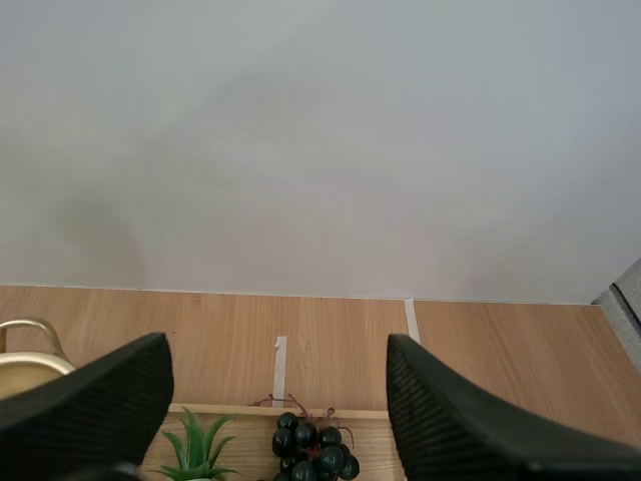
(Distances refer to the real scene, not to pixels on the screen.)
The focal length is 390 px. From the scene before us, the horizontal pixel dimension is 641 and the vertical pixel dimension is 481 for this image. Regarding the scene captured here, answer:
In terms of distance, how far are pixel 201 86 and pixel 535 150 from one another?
285 millimetres

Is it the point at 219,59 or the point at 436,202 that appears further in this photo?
the point at 436,202

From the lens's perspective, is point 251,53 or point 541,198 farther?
point 541,198

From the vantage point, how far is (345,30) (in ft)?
0.862

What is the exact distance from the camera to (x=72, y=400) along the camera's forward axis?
71 millimetres

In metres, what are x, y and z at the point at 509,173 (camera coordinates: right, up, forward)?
(0.173, 0.066, 0.359)

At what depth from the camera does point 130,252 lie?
1.461ft

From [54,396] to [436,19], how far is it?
287 mm

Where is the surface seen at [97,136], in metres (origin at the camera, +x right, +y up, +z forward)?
(-0.191, 0.092, 0.327)

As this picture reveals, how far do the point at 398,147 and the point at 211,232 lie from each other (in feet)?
0.710

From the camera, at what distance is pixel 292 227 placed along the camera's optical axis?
414 mm

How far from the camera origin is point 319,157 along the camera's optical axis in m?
0.344

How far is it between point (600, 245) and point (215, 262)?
1.461ft

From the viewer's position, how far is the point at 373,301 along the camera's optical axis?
1.691 feet

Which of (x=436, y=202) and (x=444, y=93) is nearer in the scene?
(x=444, y=93)

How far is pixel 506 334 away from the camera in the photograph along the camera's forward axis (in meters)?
0.494

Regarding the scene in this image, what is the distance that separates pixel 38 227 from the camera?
1.356 ft
